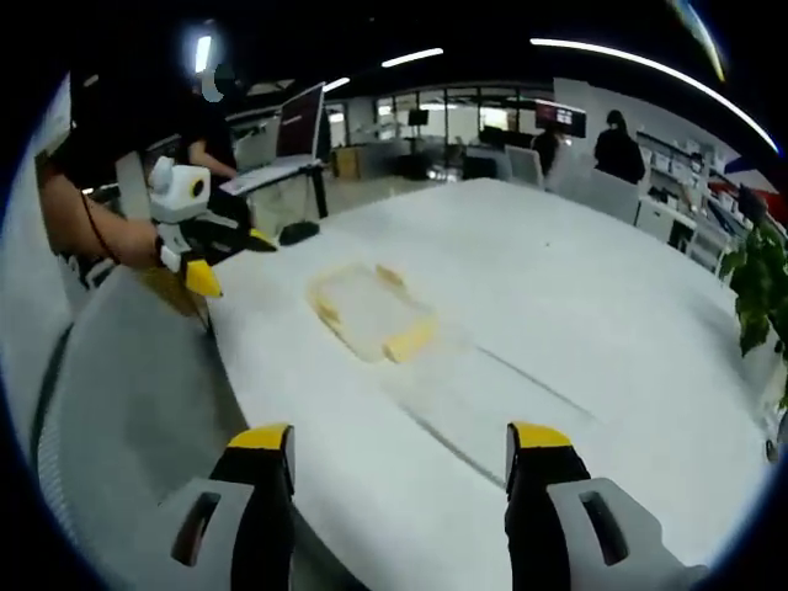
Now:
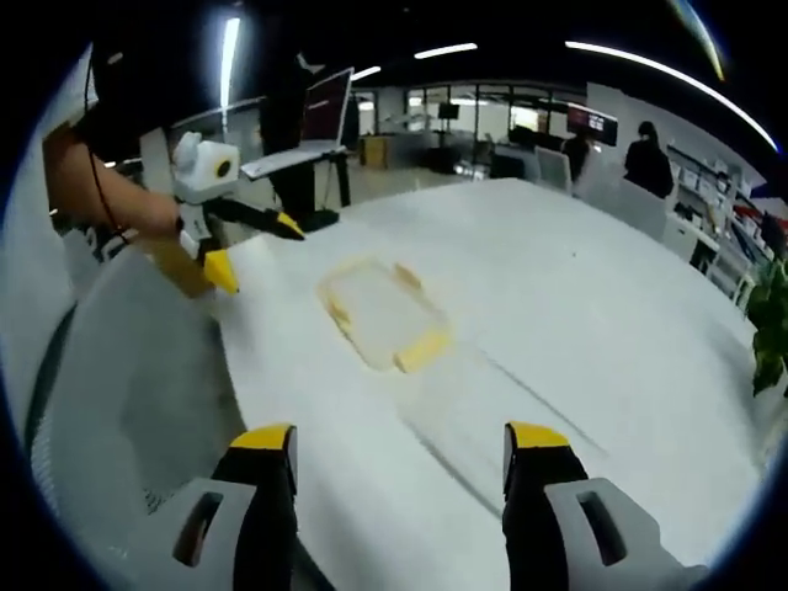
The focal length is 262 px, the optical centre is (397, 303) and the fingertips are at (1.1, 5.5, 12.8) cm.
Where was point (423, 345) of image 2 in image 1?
[411, 337]
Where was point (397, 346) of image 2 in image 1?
[386, 340]
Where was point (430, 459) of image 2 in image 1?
[427, 438]
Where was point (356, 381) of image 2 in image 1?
[349, 375]
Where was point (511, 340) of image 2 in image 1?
[495, 327]
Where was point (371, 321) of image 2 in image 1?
[360, 320]
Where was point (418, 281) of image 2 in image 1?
[399, 279]
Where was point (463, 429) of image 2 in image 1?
[457, 408]
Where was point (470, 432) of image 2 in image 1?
[466, 412]
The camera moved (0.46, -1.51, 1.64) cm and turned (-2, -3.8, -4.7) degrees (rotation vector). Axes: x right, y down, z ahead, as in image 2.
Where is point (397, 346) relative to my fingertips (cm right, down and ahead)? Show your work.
Same point in image 1: (386, 340)
Lens distortion: small
Without the rotation = (386, 340) rotated by (2, 3.8, 4.7) degrees = (401, 330)
Disparity in y = 330 - 346 = -16 px
Pixels from centre = 330 - 303 = 27 px
Depth = (focal length * move down - pixels from centre * move ahead) / disparity = (262 * (-1.51) - 27 * 1.64) / (-16) = (-395.62 - 44.28) / (-16) = -439.9 / (-16) = 27.5 cm
Right of the camera = (x - centre x) * depth / focal length = (397 - 397) * 27.5 / 262 = 0.0 cm
Down from the camera = (y - centre y) * depth / focal length = (346 - 303) * 27.5 / 262 = 4.5 cm
Offset = (right, down, depth) - fingertips = (0.0, 4.5, 27.5) - (1.1, 5.5, 12.8) = (-1.1, -1.0, 14.7) cm
If I closed now, would that point be between the fingertips? no
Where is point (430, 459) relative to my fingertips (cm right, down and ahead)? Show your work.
Same point in image 1: (427, 438)
Lens distortion: too large to triangulate
Estimated depth: about 17.8 cm
Right of the camera: about 2.6 cm
Down from the camera: about 12.3 cm
Offset = (right, down, depth) - fingertips = (2.6, 12.3, 17.8) - (1.1, 5.5, 12.8) = (1.5, 6.8, 5.0) cm
If I closed now, would that point be between the fingertips? no
